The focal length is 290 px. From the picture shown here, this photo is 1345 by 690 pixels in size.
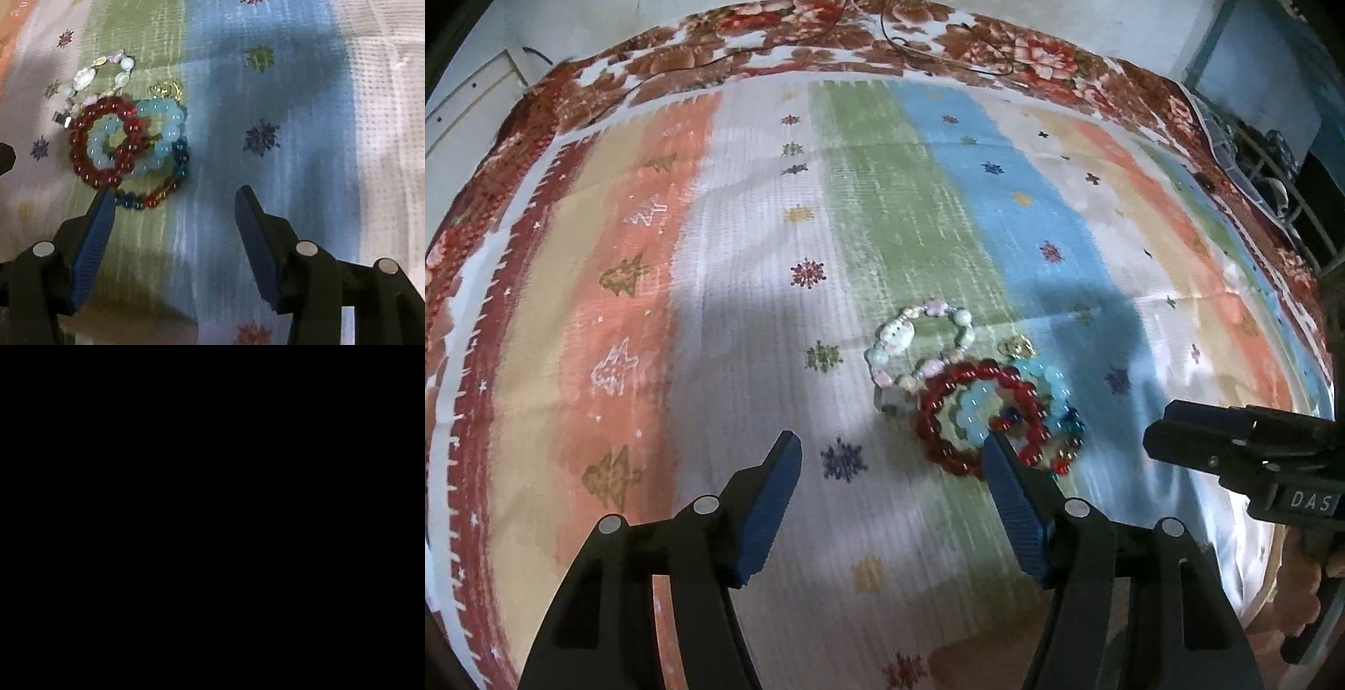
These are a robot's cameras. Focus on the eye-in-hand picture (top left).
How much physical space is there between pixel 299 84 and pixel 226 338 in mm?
160

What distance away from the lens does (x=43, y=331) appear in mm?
48

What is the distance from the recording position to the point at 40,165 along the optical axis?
8.57 inches

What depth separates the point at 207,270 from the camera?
6.51 inches

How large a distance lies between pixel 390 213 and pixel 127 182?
168 millimetres

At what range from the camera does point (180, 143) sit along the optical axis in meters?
0.186

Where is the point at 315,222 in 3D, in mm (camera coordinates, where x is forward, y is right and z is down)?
(152, 57, 29)

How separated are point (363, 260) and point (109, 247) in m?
0.161

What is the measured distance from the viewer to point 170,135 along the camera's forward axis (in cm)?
18.9

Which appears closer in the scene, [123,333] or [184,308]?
[123,333]

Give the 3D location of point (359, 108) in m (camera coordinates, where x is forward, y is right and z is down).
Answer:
(0.156, 0.090, -0.034)

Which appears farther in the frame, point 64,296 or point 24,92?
point 24,92

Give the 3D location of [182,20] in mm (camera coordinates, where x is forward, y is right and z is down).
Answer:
(205, -22, -119)

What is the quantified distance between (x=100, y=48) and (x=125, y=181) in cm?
12.7

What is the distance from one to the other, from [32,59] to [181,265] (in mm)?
259

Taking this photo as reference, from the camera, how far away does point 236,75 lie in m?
0.184

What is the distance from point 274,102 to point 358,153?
60 millimetres

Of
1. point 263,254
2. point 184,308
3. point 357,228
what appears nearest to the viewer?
point 263,254

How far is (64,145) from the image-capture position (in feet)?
0.704

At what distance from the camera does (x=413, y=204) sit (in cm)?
13.7

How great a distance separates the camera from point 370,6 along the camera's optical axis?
161 millimetres

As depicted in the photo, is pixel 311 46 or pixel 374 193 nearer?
pixel 374 193

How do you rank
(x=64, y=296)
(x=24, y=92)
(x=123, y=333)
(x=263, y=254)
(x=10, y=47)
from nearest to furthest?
(x=64, y=296) < (x=263, y=254) < (x=123, y=333) < (x=24, y=92) < (x=10, y=47)
